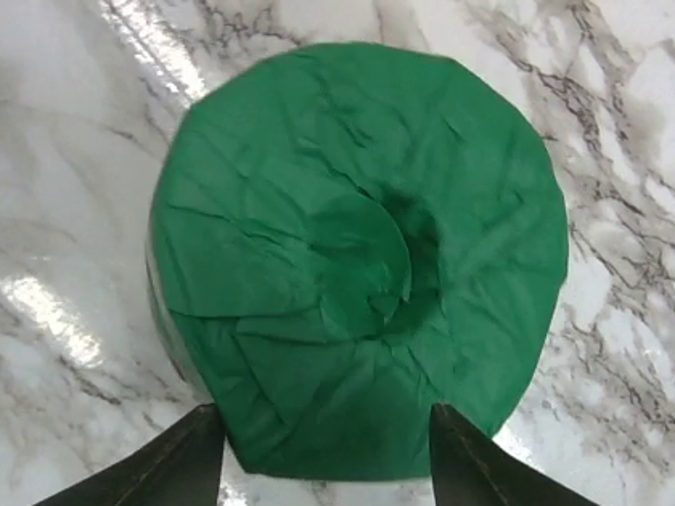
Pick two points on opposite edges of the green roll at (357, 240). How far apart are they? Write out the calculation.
True size: about 10.2 cm
Edge pixels: (357, 42), (357, 481)
Size in the image = 481 - 42 = 439 px
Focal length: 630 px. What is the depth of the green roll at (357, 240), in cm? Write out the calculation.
Depth = focal length * true size / size in the image = 630 * 10.2 / 439 = 14.6 cm
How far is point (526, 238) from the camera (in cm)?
14.9
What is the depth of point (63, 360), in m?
0.254
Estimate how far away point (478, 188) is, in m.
0.144
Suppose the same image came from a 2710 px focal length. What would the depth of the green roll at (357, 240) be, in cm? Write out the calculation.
Depth = focal length * true size / size in the image = 2710 * 10.2 / 439 = 63.0 cm
